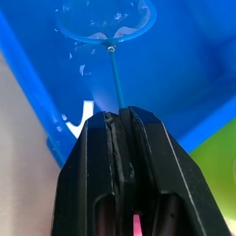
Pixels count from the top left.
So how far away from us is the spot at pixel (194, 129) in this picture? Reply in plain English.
The estimated depth of the spot at pixel (194, 129) from the camera is 14.5 centimetres.
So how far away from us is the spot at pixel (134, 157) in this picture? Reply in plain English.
The estimated depth of the spot at pixel (134, 157) from the camera is 6.9 centimetres.
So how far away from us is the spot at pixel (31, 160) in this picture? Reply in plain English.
The estimated depth of the spot at pixel (31, 160) from the camera is 16.8 centimetres.
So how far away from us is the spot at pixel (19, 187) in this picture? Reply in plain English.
The estimated depth of the spot at pixel (19, 187) from the camera is 16.4 centimetres.
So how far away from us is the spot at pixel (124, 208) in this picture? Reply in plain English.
The estimated depth of the spot at pixel (124, 208) from the camera is 6.4 centimetres.
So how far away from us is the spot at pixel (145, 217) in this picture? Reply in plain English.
The estimated depth of the spot at pixel (145, 217) from the camera is 6.5 centimetres.
